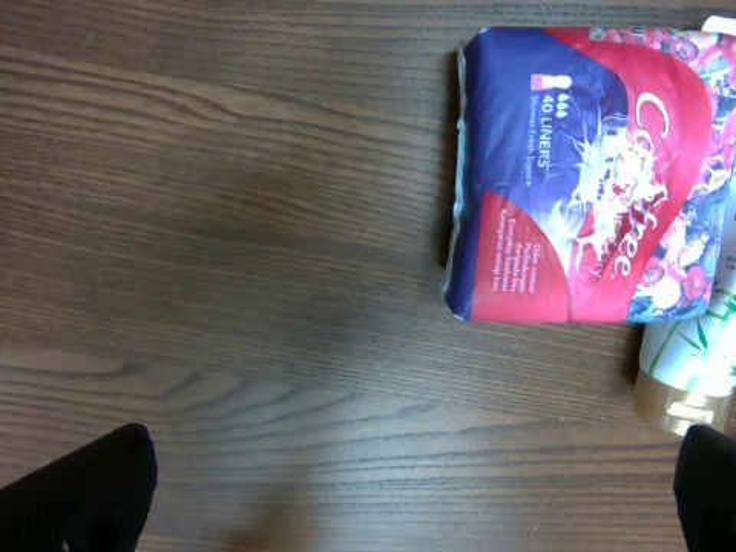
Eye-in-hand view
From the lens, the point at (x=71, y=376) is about 12.1 inches away.
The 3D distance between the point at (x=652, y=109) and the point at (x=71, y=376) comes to 13.4 inches.
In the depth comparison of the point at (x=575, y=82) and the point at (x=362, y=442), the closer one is the point at (x=575, y=82).
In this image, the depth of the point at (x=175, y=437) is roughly 12.4 inches.
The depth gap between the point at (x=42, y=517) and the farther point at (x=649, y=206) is 5.4 inches.
